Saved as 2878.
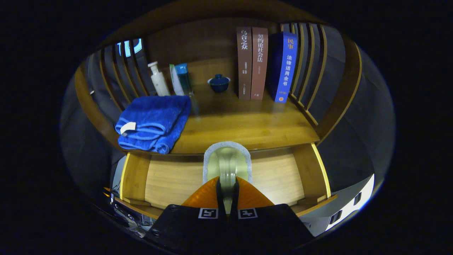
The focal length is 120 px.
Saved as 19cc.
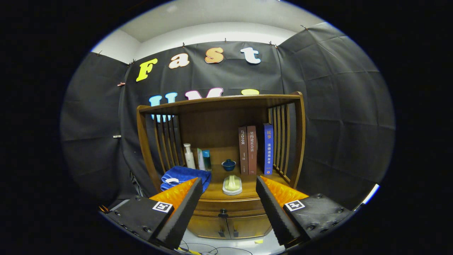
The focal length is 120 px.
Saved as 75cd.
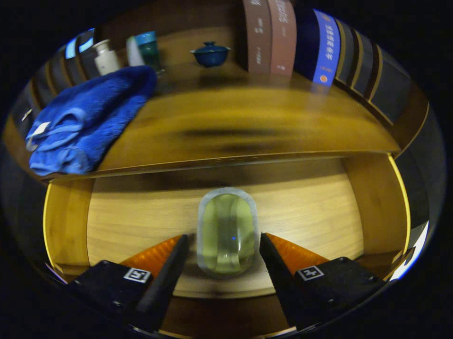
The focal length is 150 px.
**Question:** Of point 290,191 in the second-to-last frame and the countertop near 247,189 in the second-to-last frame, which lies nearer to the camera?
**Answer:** point 290,191 in the second-to-last frame

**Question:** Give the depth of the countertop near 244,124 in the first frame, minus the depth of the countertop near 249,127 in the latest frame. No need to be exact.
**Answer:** 15 centimetres

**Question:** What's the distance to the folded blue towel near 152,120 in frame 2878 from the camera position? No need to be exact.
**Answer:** 21 centimetres

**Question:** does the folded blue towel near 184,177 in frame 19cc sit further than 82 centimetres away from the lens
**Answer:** no

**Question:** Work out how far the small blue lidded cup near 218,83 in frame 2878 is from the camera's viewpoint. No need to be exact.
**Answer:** 33 centimetres

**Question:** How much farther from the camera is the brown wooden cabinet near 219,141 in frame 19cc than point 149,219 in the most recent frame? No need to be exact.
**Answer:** 48 centimetres

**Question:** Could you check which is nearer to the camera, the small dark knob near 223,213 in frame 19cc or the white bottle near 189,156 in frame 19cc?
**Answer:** the small dark knob

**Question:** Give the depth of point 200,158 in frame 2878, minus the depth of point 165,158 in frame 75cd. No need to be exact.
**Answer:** 21 centimetres

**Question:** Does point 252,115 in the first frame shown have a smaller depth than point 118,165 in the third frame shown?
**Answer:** no

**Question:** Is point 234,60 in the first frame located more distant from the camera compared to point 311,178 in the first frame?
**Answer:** yes

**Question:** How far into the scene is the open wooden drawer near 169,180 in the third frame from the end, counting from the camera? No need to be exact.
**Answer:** 28 centimetres

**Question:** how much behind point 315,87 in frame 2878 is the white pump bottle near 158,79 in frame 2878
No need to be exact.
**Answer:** 8 centimetres

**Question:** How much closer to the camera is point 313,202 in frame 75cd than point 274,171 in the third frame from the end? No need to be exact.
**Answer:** 10 centimetres

